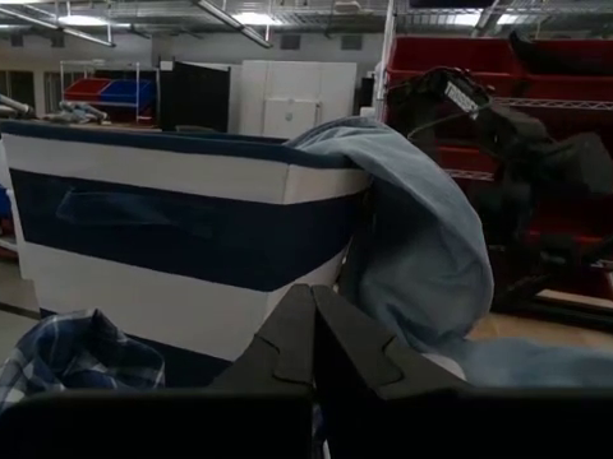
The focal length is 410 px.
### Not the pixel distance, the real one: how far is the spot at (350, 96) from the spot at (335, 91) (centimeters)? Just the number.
14.5

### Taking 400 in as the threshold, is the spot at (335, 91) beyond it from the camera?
Nope

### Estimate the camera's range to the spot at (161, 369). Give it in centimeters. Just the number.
22.5

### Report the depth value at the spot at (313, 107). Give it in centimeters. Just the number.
377.2

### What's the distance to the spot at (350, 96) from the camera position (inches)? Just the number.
147.3

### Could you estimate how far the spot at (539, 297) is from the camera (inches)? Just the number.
30.0

